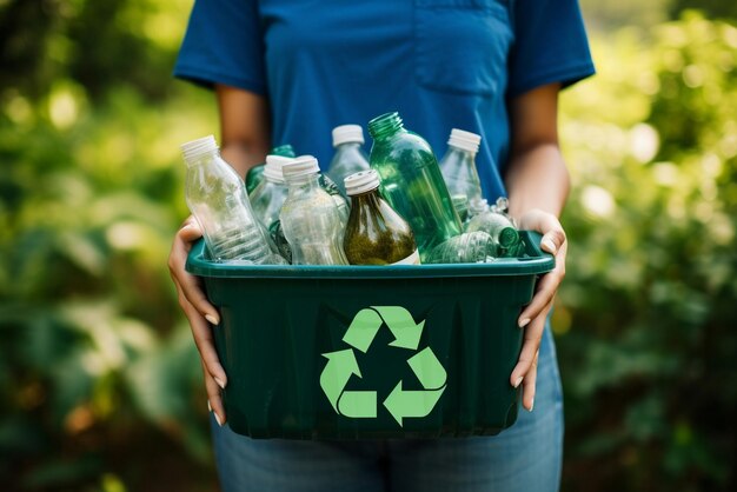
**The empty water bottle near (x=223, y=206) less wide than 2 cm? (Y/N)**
N

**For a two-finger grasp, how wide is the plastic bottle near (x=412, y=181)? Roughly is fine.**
Approximately 6 cm

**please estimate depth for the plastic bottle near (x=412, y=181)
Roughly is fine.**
Approximately 103 cm

